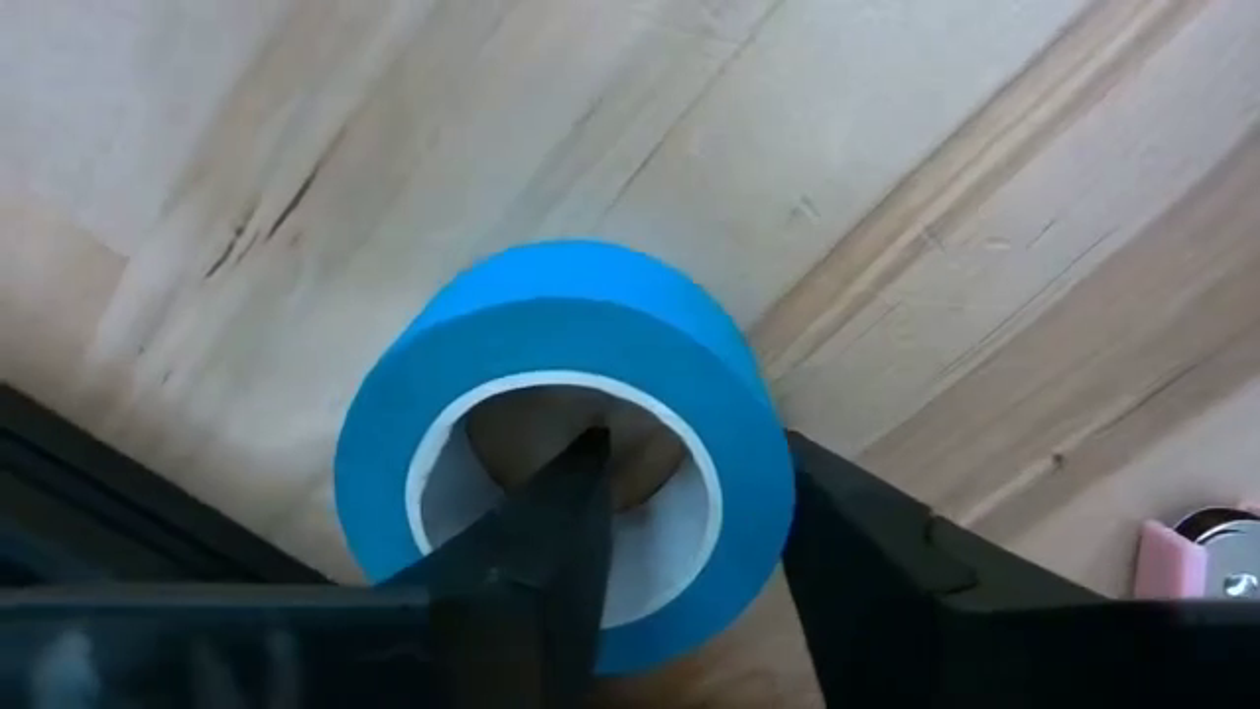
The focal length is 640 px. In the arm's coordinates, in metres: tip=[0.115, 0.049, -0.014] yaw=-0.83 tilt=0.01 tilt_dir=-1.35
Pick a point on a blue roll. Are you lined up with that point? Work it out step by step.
Blue roll: pixel (575, 314)
Where the gripper would land: (693, 471)
Gap right in the picture ≈ -0.017 m
Gap up in the picture ≈ 0.036 m
Picture right, in the arm's axes = (cos(yaw), sin(yaw)) = (cos(-0.83), sin(-0.83)) = (0.675, -0.738)
Picture up, in the arm's axes = (-sin(yaw), cos(yaw)) = (0.738, 0.675)
Move = gap right * picture right + gap up * picture up = -0.017 * (0.675, -0.738) + 0.036 * (0.738, 0.675) = (0.015, 0.037) m
Goal = tip + move = (0.115, 0.049) + (0.015, 0.037) = (0.130, 0.086) m
Length of the move = sqrt(0.015^2 + 0.037^2) = 0.040 m
Lined up (within 0.02 m)? 0.040 >= 0.02, so no
